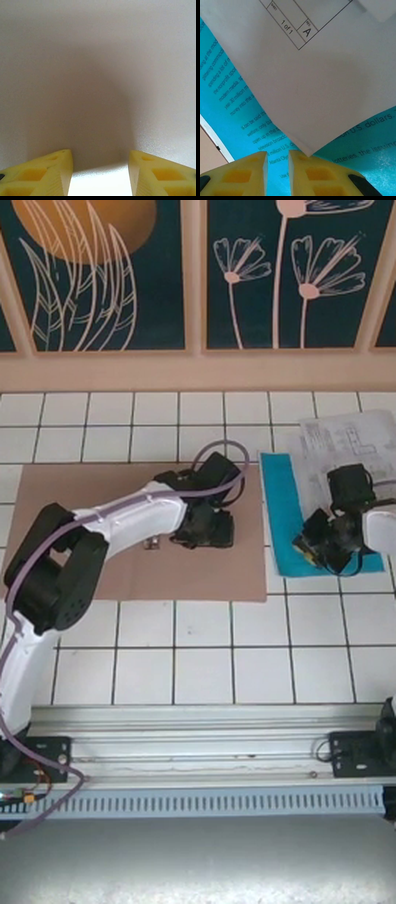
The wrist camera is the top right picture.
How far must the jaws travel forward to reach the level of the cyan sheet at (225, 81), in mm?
28 mm in the pointing direction.
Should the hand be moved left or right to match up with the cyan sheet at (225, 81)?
Left.
